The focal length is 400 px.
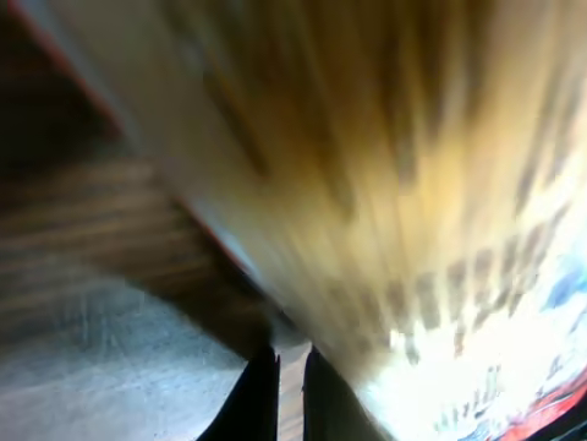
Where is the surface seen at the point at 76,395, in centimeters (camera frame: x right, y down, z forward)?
(-4.0, 3.2, 7.1)

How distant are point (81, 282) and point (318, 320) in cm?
4.9

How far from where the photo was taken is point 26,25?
0.117 ft

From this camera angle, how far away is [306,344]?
96mm

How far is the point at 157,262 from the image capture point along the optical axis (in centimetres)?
6.0

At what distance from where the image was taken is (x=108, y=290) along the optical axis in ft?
0.195

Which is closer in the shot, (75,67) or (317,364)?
(75,67)

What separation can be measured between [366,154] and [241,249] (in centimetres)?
2.5

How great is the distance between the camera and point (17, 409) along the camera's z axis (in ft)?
0.219

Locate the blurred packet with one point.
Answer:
(416, 173)

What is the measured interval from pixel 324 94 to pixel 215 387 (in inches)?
2.77

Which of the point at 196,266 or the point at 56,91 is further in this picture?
the point at 196,266

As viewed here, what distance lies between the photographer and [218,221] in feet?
0.197

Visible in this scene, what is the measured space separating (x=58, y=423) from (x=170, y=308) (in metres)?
0.034

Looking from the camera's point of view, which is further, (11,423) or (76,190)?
(11,423)

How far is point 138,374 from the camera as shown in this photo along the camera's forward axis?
2.96 inches

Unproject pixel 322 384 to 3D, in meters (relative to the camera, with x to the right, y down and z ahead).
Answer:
(0.005, 0.030, 0.072)

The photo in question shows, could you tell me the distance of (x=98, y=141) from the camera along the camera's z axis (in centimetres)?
4.5
